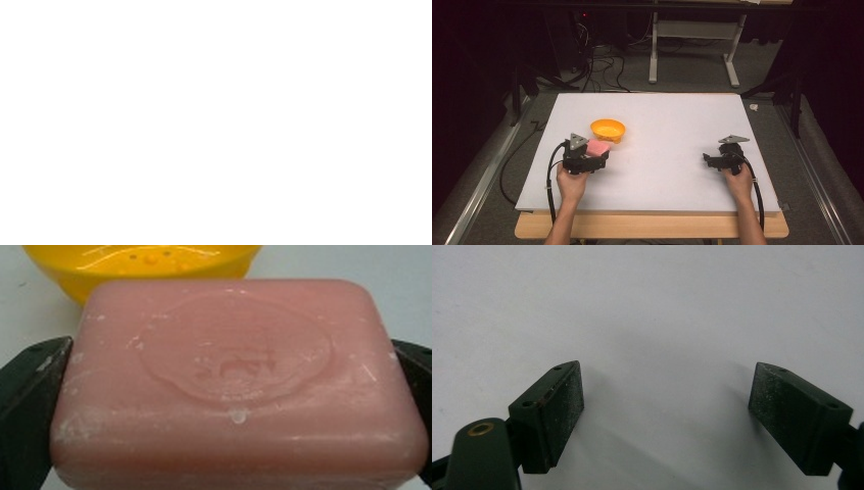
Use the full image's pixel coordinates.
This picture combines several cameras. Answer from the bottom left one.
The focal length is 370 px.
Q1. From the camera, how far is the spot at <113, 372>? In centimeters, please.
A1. Roughly 7.7 cm.

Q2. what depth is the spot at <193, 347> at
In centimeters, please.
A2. Roughly 8.1 cm.

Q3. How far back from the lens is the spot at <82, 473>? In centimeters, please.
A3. Roughly 7.1 cm.

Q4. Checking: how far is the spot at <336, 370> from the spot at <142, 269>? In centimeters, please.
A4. Roughly 15.9 cm.

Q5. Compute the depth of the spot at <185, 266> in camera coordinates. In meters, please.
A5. Roughly 0.214 m.

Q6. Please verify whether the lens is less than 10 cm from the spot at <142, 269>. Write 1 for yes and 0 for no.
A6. 0

